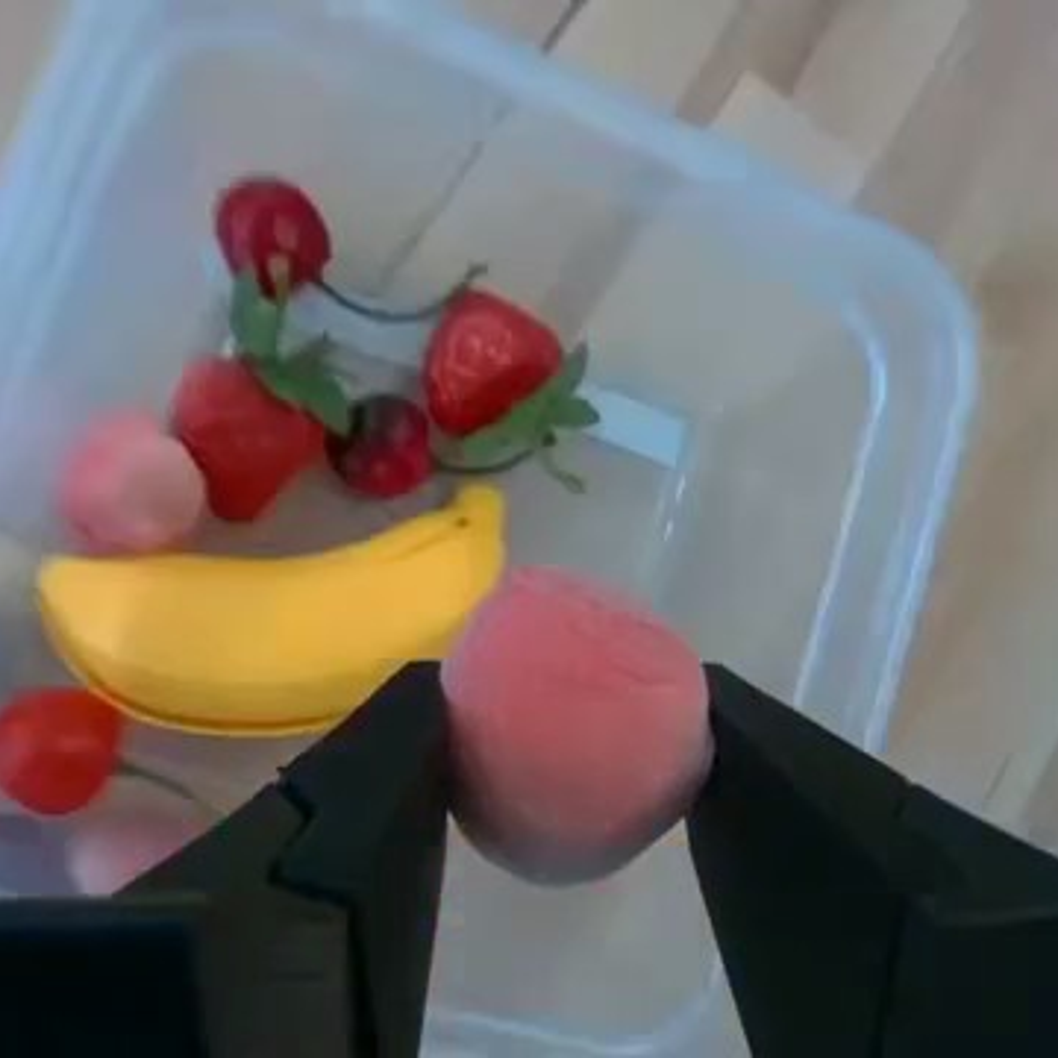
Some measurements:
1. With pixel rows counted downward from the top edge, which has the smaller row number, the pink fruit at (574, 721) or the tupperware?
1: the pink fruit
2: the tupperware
2
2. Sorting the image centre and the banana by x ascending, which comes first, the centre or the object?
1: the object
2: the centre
1
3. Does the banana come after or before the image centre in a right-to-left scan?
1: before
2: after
2
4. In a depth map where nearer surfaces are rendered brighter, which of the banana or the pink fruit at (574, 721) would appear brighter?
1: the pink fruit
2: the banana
1
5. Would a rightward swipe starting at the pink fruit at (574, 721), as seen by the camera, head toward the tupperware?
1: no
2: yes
2
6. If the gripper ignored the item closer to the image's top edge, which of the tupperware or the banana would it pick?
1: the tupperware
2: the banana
2
